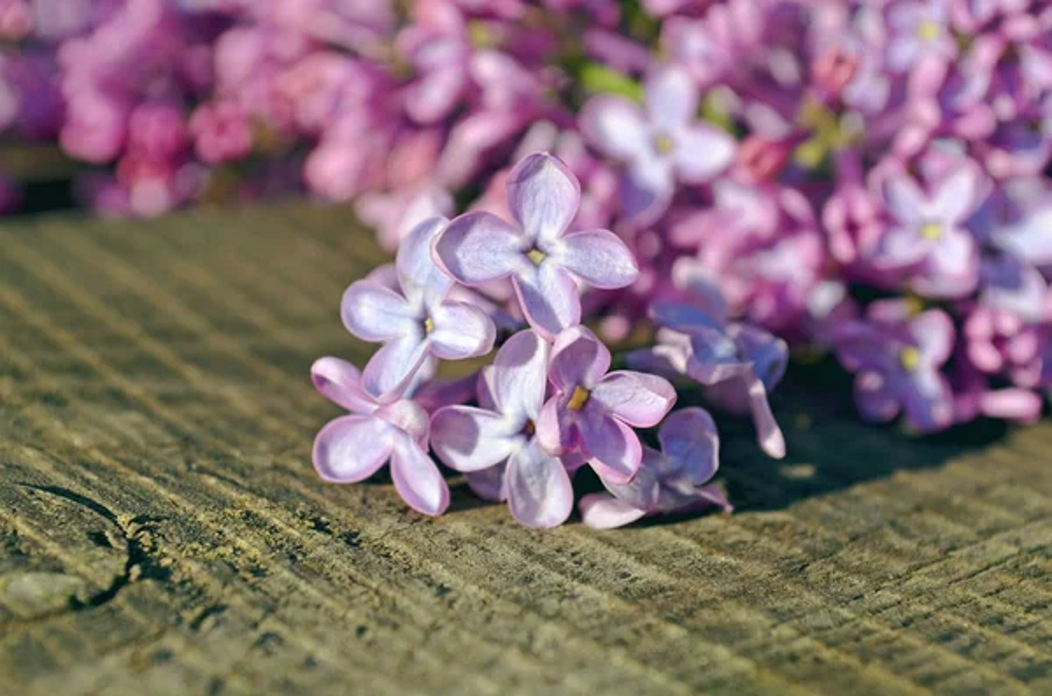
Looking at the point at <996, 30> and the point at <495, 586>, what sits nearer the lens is the point at <495, 586>.
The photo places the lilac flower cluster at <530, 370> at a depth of 19.0 centimeters.
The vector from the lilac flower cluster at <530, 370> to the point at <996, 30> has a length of 8.0 centimeters.
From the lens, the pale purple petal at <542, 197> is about 19.3 centimeters away.
